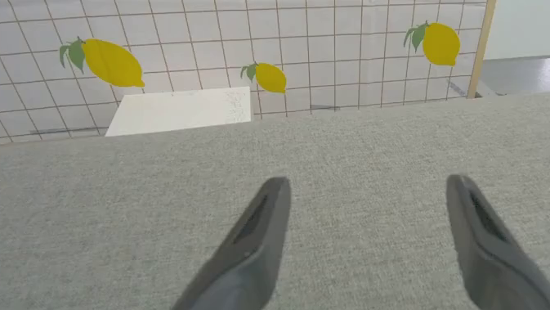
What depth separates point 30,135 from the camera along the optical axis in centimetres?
81.9

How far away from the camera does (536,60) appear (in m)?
0.988

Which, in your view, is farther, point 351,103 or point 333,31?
point 351,103

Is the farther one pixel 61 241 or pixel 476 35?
pixel 476 35

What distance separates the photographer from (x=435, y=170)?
20.3cm

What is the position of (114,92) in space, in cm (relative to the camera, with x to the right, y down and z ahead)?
(-27.9, -11.2, 77.4)

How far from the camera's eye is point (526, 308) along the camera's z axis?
0.229 ft

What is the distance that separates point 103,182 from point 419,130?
0.594ft

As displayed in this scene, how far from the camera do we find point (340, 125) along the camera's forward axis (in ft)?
0.837

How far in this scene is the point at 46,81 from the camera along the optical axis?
75.5 centimetres

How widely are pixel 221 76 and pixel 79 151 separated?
0.526 meters

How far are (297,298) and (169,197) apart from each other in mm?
91

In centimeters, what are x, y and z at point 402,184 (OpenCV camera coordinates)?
(6.5, 1.5, 19.7)

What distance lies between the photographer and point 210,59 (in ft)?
2.448

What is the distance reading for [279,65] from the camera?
757 mm

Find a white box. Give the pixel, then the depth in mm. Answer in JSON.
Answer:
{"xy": [181, 110], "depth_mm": 730}

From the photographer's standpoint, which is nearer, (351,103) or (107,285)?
(107,285)

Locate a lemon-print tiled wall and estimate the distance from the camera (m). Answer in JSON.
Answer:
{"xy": [158, 3], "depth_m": 0.685}

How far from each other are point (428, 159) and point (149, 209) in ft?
0.480
